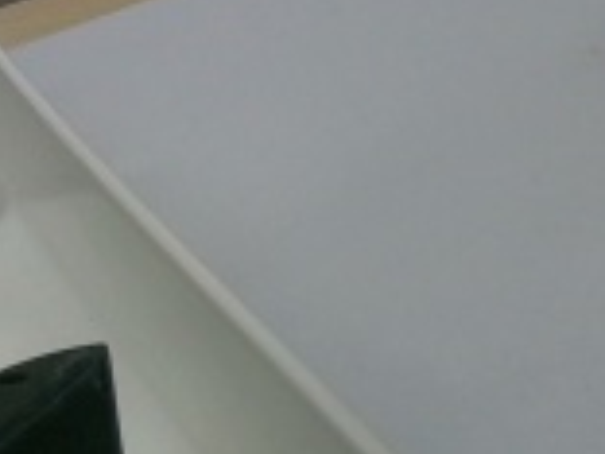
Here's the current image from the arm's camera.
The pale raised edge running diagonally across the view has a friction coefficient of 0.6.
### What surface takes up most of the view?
Most of the view is a plain, flat, pale grey surface.

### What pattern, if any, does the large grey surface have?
Plain, no clear pattern

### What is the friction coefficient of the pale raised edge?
The friction coefficient of the pale raised edge is 0.6.

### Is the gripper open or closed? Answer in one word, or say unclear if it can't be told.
Unclear

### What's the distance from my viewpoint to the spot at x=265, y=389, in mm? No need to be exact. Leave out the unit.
132

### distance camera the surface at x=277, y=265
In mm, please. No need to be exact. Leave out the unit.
280

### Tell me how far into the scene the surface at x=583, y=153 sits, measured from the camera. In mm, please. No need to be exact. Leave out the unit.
307

